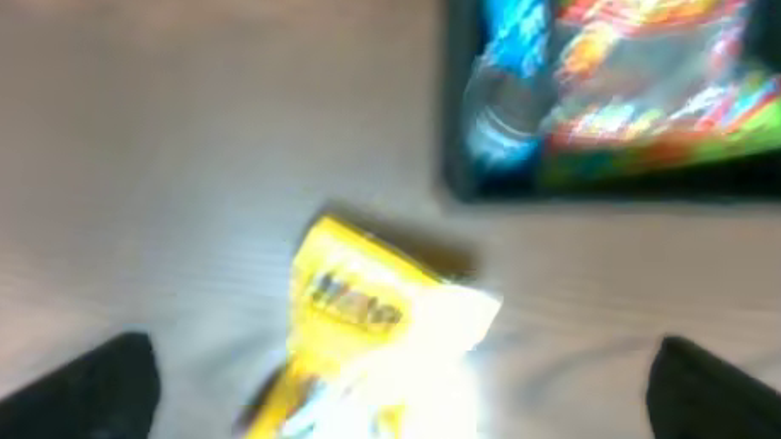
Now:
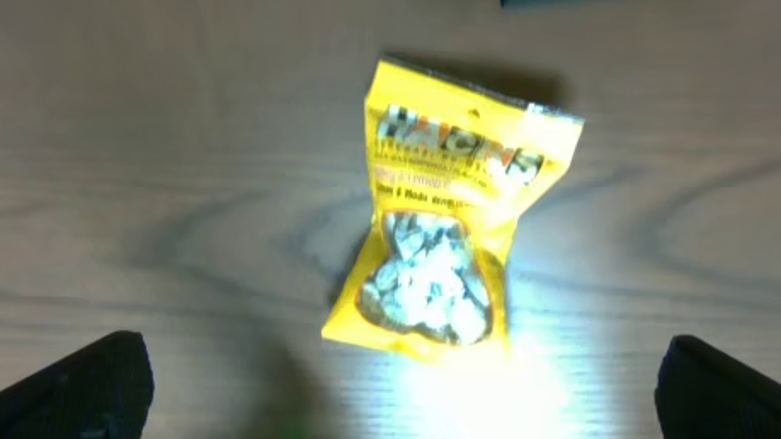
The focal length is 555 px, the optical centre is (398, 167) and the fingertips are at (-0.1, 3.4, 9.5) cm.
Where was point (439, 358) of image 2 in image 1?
out of view
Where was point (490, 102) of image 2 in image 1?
[414, 270]
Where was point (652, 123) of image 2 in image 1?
[550, 297]
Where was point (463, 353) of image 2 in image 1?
out of view
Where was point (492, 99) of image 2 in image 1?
[415, 267]
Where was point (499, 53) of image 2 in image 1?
[428, 219]
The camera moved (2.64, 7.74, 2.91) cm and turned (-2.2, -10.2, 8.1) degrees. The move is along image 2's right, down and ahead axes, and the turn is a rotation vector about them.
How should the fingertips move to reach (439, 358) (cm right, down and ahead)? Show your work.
In image 1: out of view, so can't triangulate
Depth ≈ 30.7 cm
Right of the camera = (x − centre x) × depth / focal length = (439 − 398) × 30.7 / 555 = 2.3 cm
Down from the camera = (y − centre y) × depth / focal length = (358 − 167) × 30.7 / 555 = 10.6 cm
From the fingertips = (right, down, depth) − fingertips = (2.3, 10.6, 30.7) − (-0.1, 3.4, 9.5) = (2.4, 7.2, 21.2) cm
Between the fingers? no
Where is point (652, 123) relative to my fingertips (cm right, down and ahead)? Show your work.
In image 1: (550, 297)
Lens distortion: small
With the camera's turn undone = (550, 297) rotated by (2.2, 10.2, -8.1) degrees = (678, 252)
Parallax in y = 252 − 123 = 129 px
Pixels from centre = 252 − 167 = 85 px
Depth = (focal length × move down − pixels from centre × move ahead) / parallax = (555 × 7.74 − 85 × 2.91) / 129 = (4295.7 − 247.35) / 129 = 4048.35 / 129 = 31.4 cm
Right of the camera = (x − centre x) × depth / focal length = (652 − 398) × 31.4 / 555 = 14.4 cm
Down from the camera = (y − centre y) × depth / focal length = (123 − 167) × 31.4 / 555 = -2.5 cm
From the fingertips = (right, down, depth) − fingertips = (14.4, -2.5, 31.4) − (-0.1, 3.4, 9.5) = (14.5, -5.9, 21.9) cm
Between the fingers? no
